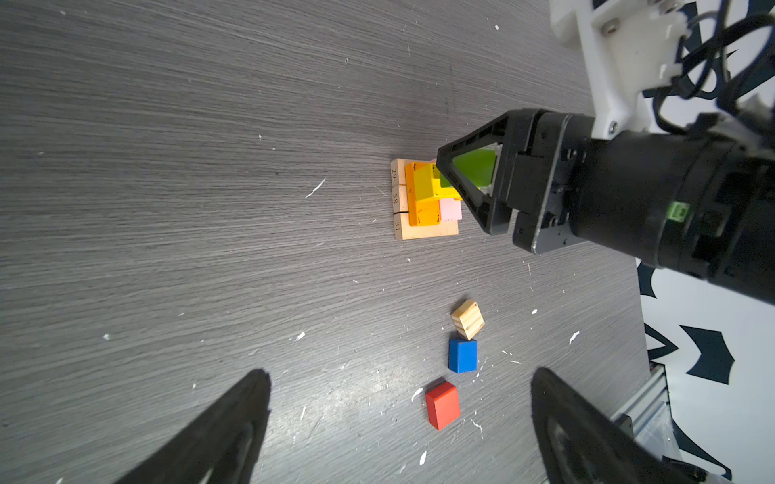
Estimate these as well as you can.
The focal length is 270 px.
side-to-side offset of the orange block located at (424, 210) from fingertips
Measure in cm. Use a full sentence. Measured left/right from the fingertips, the orange block located at (424, 210) sits 3.0 centimetres right.
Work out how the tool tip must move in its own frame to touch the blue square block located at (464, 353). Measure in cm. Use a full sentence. Measured from the fingertips in the tool frame, the blue square block located at (464, 353) lies 7.6 centimetres right, 15.5 centimetres down and 14.5 centimetres forward.
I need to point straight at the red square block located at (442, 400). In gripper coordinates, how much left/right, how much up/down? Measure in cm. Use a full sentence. To center the red square block located at (442, 400) on the tool axis, the gripper moves 4.8 centimetres right and 17.8 centimetres down.
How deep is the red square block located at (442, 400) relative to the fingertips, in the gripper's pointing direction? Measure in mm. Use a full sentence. In the gripper's forward direction, the gap from the tips to the red square block located at (442, 400) measures 111 millimetres.
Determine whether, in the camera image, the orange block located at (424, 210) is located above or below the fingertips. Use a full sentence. In the camera image, the orange block located at (424, 210) is above the fingertips.
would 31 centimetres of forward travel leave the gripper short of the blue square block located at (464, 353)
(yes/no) no
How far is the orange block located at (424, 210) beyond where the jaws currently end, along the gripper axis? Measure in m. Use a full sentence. Moving straight along its axis, the tool tip reaches the level of the orange block located at (424, 210) after 0.182 metres.
